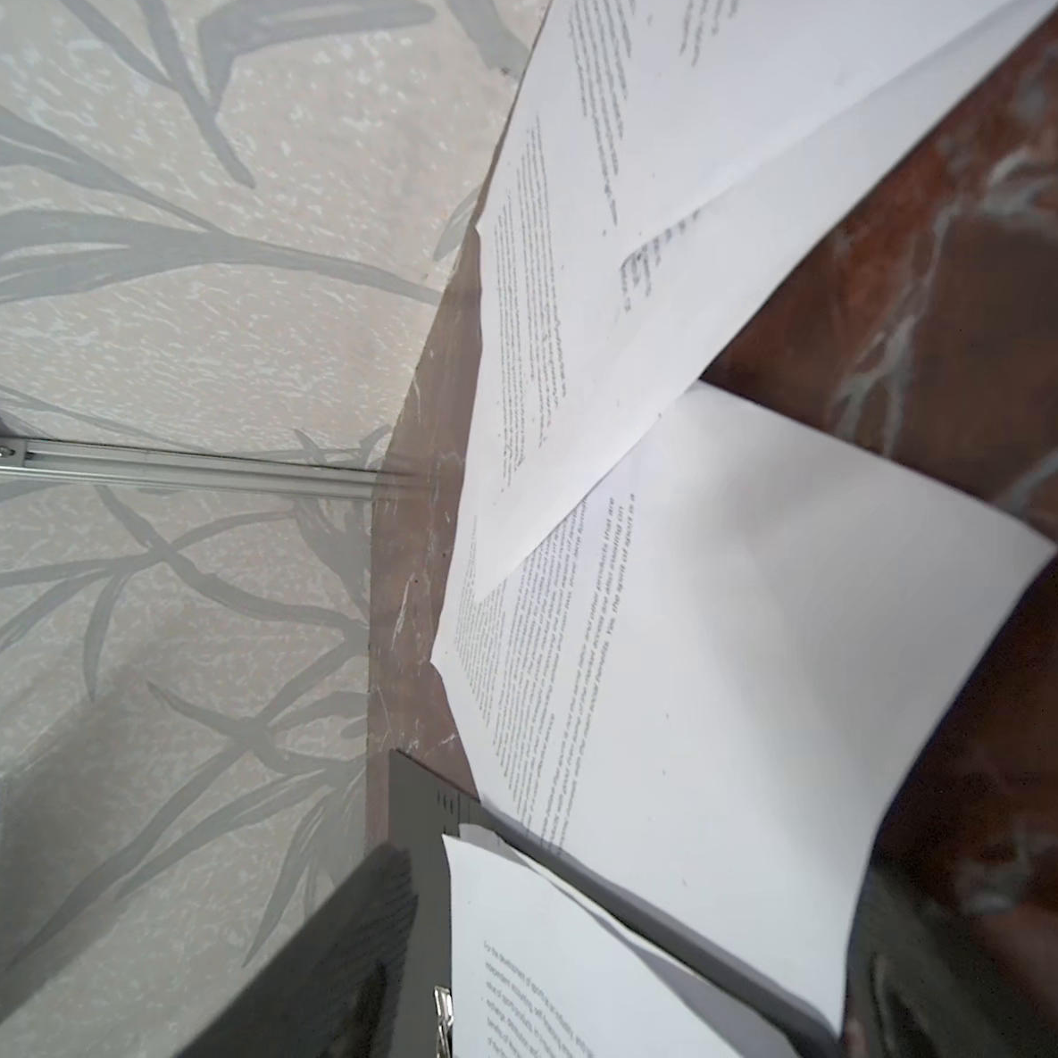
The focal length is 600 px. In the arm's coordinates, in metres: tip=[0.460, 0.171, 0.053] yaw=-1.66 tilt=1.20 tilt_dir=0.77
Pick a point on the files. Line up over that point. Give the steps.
Files: pixel (758, 637)
Spot straight below the gripper: (801, 833)
Error right in the image ≈ -0.008 m
Error up in the image ≈ 0.034 m
Image right, in the arm's axes = (cos(yaw), sin(yaw)) = (cos(-1.66), sin(-1.66)) = (-0.089, -0.996)
Image up, in the arm's axes = (-sin(yaw), cos(yaw)) = (0.996, -0.089)
Move = error right × image right + error up × image up = -0.008 × (-0.089, -0.996) + 0.034 × (0.996, -0.089) = (0.035, 0.005) m
Goal = tip + move = (0.460, 0.171) + (0.035, 0.005) = (0.495, 0.176) m
Length of the move = √(0.035² + 0.005²) = 0.035 m
Lined up before moving (within 0.02 m)? 0.035 ≥ 0.02, so no
